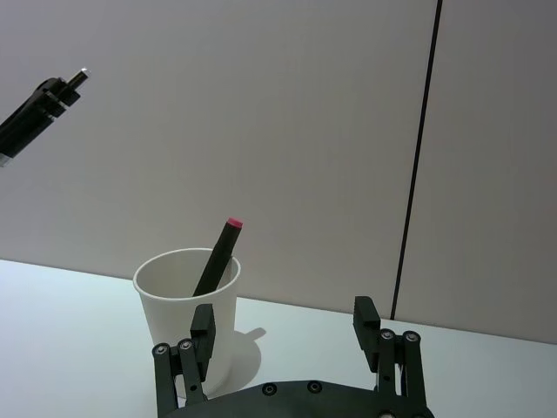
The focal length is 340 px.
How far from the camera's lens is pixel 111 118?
0.405 m

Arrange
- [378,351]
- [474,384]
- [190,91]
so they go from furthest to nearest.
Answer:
[190,91]
[474,384]
[378,351]

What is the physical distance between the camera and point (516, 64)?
0.282 metres

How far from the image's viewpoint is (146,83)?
0.377 m

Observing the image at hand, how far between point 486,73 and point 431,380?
11.05 inches

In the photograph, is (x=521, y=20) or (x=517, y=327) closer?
(x=521, y=20)

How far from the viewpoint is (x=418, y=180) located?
339mm

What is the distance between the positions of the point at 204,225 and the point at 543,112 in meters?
0.360

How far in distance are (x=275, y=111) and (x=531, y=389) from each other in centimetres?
35.4

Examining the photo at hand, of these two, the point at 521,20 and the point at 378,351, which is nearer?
the point at 378,351

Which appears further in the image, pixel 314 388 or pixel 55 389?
pixel 55 389

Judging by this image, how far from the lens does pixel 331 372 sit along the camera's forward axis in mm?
331

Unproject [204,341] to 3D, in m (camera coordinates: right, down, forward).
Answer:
(-0.031, 0.056, 0.145)

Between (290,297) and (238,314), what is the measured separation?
0.224ft

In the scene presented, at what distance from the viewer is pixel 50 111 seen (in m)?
0.159

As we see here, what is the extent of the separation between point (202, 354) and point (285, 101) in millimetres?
268

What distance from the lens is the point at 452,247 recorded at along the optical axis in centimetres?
35.6

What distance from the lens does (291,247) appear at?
40.6 centimetres

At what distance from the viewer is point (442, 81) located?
30.1 centimetres

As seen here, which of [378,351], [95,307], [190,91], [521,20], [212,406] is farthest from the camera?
[95,307]

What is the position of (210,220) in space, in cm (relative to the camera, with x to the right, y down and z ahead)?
(-8.2, 1.4, 42.2)

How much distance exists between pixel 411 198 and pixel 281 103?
16.3 centimetres

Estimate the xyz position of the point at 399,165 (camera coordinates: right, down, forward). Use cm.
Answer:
(12.1, -4.4, 33.9)
